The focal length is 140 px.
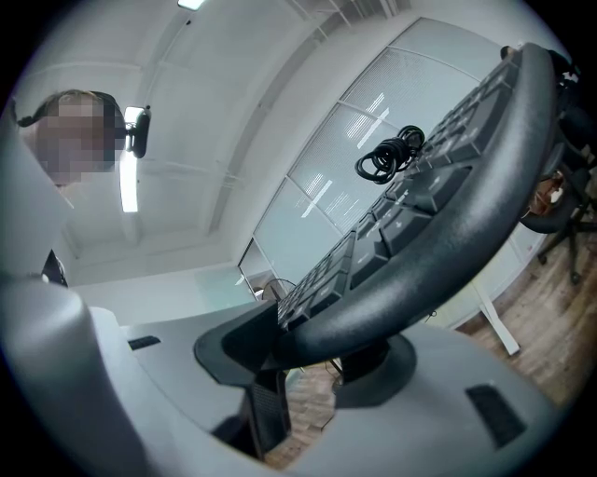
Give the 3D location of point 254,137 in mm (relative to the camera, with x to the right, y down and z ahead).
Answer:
(-817, -1692, 2093)

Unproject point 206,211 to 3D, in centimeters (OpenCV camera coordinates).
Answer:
(-185.8, -45.4, 245.0)

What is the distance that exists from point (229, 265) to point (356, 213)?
2.489 meters

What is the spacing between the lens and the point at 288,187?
1.737m

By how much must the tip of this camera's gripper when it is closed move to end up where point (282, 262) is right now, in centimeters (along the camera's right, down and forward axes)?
(-25.0, 31.0, 174.6)

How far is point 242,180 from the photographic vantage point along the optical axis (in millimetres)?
2344

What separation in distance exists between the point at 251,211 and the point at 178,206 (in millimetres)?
1464

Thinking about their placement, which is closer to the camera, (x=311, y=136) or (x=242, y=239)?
(x=311, y=136)

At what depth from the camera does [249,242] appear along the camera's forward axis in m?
2.331

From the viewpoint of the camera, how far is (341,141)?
1.290 meters

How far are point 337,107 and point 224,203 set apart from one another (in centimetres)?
263.5

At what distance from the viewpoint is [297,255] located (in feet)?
5.571

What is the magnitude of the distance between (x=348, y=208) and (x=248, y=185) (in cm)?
172.7

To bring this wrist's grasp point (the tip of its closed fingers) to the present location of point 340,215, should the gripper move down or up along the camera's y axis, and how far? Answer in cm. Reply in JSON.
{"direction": "up", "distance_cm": 24.5}

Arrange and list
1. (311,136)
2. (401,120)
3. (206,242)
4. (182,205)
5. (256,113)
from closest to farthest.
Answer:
(401,120), (311,136), (256,113), (182,205), (206,242)

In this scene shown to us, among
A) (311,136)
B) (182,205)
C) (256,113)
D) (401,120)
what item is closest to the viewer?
(401,120)

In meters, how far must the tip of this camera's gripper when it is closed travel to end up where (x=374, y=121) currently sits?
1.655

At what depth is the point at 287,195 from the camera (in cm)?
175.4

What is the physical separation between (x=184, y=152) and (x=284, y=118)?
5.130 feet

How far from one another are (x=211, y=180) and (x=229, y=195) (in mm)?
558

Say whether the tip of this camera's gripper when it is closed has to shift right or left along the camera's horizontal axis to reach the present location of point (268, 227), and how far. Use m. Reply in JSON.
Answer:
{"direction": "left", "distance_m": 0.472}

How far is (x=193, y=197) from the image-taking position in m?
2.193

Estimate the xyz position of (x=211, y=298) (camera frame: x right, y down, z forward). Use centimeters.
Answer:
(-150.1, 106.0, 200.5)

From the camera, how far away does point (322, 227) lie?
1480mm

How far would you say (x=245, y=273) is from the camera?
2.546 meters

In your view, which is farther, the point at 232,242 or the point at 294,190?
the point at 232,242

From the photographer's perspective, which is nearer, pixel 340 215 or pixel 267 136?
pixel 340 215
